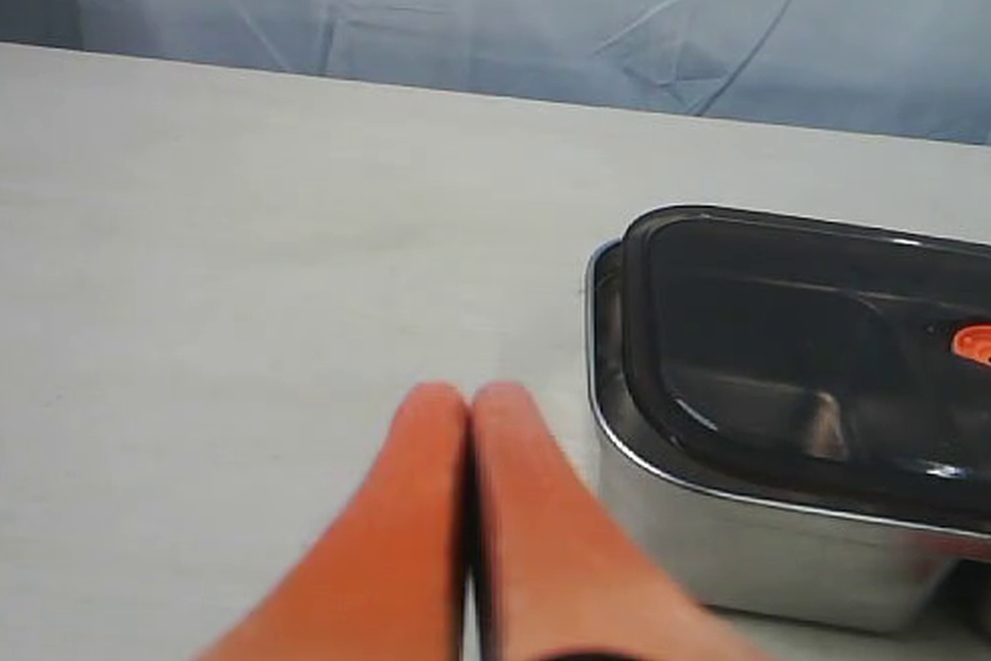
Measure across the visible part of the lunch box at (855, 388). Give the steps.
True size ≈ 15.4 cm
Edges: (822, 625), (879, 228)
Size in pixels = √((879 - 822)² + (625 - 228)²) = 401 px
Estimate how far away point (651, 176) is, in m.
0.610
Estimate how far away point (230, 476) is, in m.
0.364
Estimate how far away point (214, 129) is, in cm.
60.5
